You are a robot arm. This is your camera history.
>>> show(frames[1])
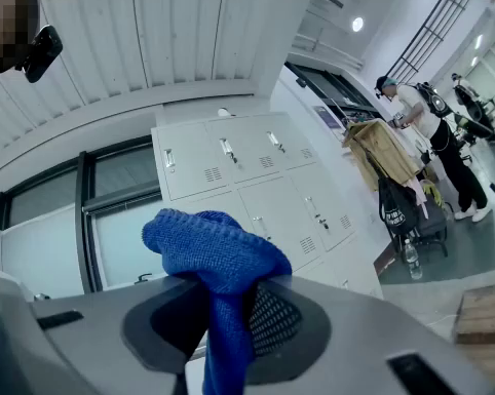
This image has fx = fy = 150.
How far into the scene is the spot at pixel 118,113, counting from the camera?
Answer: Somewhere near 118.6 cm.
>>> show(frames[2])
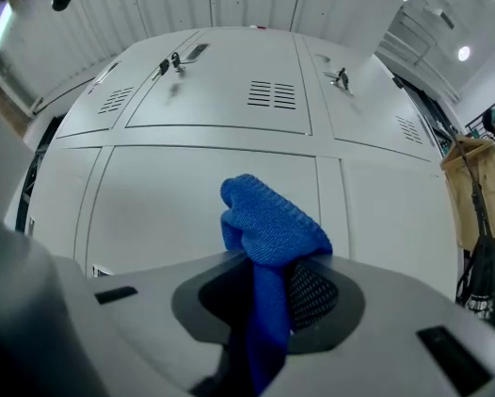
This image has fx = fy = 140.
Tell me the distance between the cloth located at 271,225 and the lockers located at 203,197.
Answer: My estimate is 7.8 cm.
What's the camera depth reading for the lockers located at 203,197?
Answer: The depth is 13.5 cm.
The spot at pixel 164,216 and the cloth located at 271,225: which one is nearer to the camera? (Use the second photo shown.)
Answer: The cloth located at 271,225 is nearer the lens.
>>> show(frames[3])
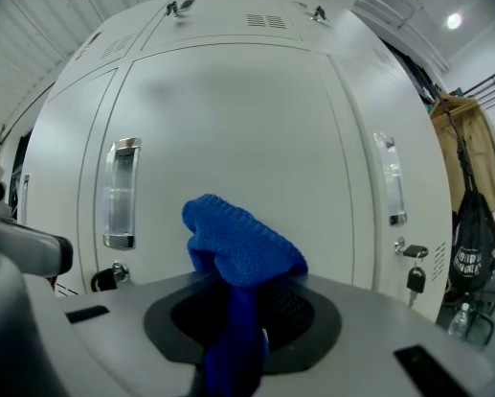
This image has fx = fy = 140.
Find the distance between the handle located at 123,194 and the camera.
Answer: Maybe 11.1 cm.
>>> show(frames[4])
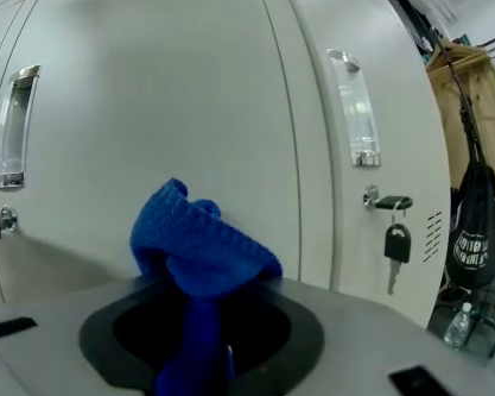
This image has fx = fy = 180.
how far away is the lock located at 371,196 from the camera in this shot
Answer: The lock located at 371,196 sits about 14.5 cm away.
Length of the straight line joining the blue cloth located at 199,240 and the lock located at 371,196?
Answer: That's roughly 14.4 cm.
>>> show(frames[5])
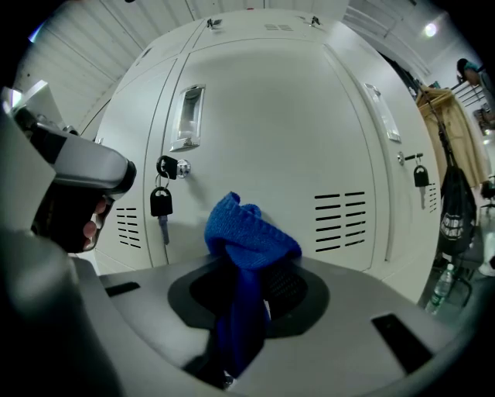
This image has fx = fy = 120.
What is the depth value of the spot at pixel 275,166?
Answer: Roughly 11.1 cm.
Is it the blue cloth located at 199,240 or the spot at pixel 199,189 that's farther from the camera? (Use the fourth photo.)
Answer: I'd go with the spot at pixel 199,189.
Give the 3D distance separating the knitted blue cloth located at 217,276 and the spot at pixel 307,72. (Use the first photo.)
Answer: Somewhere around 553.4 cm.
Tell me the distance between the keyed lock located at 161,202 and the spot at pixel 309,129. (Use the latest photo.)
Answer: About 16.2 cm apart.
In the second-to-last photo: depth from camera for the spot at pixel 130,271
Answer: Around 9.6 cm.
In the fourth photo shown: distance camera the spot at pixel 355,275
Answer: Approximately 14.5 cm.
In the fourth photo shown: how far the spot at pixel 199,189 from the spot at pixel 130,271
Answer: Somewhere around 7.1 cm.
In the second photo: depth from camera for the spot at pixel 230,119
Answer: Looks like 15.8 cm.
